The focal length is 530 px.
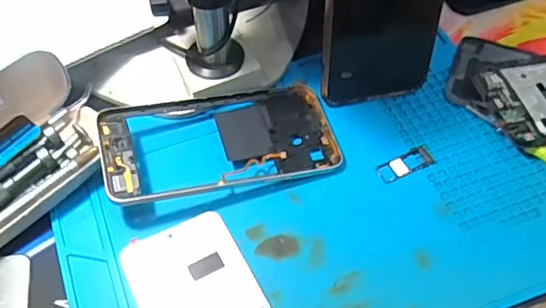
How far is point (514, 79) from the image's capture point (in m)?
0.42

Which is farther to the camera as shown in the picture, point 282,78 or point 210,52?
point 282,78

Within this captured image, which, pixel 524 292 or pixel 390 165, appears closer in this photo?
pixel 524 292

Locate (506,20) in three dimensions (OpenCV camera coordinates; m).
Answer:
(0.190, -0.109, 0.470)

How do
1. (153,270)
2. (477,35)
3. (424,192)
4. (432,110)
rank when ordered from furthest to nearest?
(477,35) → (432,110) → (424,192) → (153,270)

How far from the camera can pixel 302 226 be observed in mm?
360

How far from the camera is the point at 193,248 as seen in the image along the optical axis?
1.140 feet

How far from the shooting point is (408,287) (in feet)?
1.11

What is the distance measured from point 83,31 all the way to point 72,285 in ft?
0.62

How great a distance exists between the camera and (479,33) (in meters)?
0.46

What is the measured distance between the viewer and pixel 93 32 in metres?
0.39

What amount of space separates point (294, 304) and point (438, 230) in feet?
0.36

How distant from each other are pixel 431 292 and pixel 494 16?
0.825 feet

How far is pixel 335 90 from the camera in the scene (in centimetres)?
46.5

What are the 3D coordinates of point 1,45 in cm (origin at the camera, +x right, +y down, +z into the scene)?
(-20.0, -8.0, 37.6)

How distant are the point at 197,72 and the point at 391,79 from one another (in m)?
0.16

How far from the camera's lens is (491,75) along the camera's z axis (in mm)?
417

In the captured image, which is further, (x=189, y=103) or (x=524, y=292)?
(x=189, y=103)

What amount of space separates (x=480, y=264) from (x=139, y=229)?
8.79 inches

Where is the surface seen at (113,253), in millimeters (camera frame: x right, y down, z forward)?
(-107, 66, 342)

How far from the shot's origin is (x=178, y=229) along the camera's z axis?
0.36 m

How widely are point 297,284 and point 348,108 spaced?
145mm

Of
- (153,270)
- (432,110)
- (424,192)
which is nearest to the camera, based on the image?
(153,270)
